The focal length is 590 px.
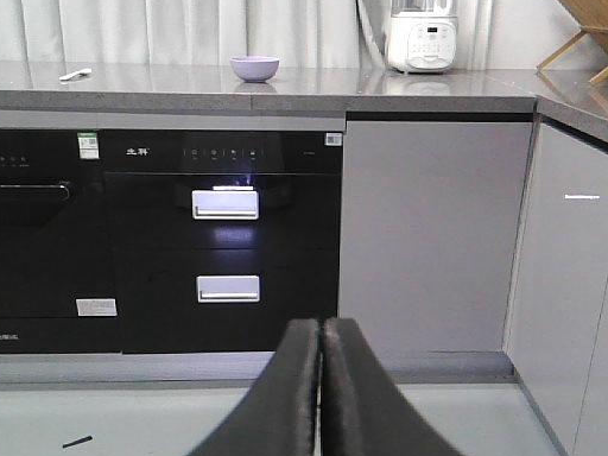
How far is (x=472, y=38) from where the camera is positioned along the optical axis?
70.92 inches

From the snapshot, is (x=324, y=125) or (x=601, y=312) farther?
(x=324, y=125)

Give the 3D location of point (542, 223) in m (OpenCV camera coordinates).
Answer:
(0.543, -0.009, 1.334)

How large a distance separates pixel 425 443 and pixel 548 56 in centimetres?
197.2

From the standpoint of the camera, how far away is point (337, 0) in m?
1.737

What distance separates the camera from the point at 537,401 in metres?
1.366

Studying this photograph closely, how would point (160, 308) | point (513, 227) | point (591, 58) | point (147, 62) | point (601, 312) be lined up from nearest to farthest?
1. point (601, 312)
2. point (513, 227)
3. point (160, 308)
4. point (591, 58)
5. point (147, 62)

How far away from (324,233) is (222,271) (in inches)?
11.44

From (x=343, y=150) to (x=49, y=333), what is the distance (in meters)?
0.930

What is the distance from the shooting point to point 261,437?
0.076 metres

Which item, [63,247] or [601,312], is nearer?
[601,312]

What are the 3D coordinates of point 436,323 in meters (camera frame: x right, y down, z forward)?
(0.361, 0.261, 1.606)

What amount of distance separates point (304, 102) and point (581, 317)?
28.93 inches

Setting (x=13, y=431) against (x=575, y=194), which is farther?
(x=13, y=431)

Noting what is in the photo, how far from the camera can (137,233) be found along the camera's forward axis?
1.509m

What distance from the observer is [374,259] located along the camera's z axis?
1.486 metres

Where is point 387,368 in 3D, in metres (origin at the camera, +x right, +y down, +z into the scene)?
(0.229, 0.385, 1.616)

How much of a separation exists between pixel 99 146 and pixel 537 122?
102.7cm

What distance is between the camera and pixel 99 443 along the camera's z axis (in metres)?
1.474

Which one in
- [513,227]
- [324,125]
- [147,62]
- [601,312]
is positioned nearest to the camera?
[601,312]

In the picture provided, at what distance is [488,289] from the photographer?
4.971 feet

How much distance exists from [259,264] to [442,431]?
62.2 cm

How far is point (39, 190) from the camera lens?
4.776 ft
